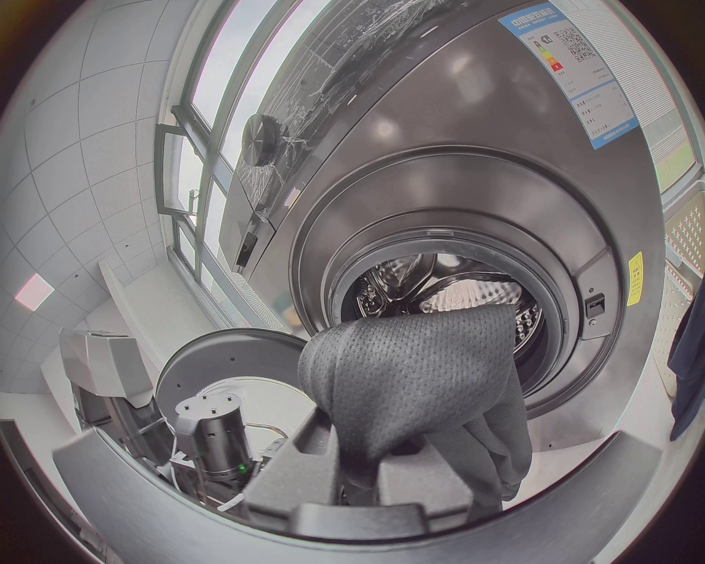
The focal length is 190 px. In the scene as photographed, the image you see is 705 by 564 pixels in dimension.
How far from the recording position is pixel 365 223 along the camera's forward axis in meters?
0.191

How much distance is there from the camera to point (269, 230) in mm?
251

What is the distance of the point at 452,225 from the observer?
0.488 ft

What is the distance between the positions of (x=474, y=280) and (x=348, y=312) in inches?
13.81

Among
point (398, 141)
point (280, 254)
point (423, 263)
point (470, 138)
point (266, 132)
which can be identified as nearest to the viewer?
point (470, 138)

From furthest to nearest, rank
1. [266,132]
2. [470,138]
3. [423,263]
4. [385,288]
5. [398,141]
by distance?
[385,288] → [423,263] → [266,132] → [398,141] → [470,138]

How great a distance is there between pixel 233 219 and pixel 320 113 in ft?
0.759

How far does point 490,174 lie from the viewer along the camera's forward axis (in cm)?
11.0

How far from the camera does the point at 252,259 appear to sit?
12.62 inches

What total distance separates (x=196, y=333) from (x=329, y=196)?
12.815 feet

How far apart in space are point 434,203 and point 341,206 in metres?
0.092

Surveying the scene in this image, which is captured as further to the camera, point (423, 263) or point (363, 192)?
point (423, 263)

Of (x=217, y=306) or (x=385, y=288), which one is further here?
(x=217, y=306)

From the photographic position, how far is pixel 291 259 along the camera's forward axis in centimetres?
26.6

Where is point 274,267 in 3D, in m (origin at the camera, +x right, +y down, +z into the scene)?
(-0.129, -0.022, 0.299)

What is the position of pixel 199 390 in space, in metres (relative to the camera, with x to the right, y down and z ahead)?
(-0.281, 0.201, 0.260)

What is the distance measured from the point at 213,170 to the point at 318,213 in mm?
1746

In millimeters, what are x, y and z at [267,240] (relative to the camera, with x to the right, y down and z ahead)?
(-128, -61, 266)

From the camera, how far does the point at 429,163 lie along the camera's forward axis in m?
0.127

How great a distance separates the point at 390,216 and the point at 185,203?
3076mm

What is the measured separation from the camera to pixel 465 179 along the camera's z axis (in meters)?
0.123

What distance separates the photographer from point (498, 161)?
0.101 metres

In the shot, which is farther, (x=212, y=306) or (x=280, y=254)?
(x=212, y=306)
